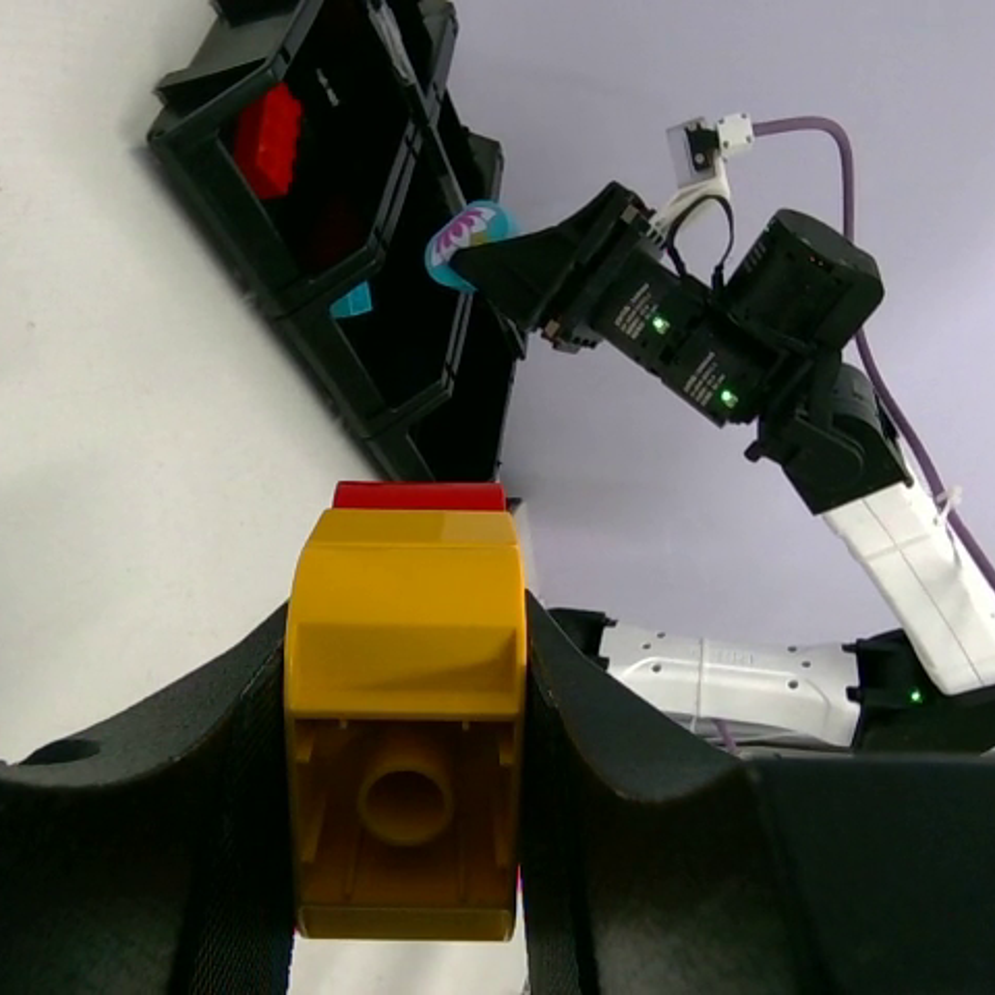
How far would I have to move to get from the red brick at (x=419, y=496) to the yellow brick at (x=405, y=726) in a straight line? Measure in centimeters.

4.7

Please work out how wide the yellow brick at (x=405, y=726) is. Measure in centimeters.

3.1

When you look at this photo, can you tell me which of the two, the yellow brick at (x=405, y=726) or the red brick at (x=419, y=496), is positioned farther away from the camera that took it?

red brick

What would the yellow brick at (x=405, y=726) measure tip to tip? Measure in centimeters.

7.0

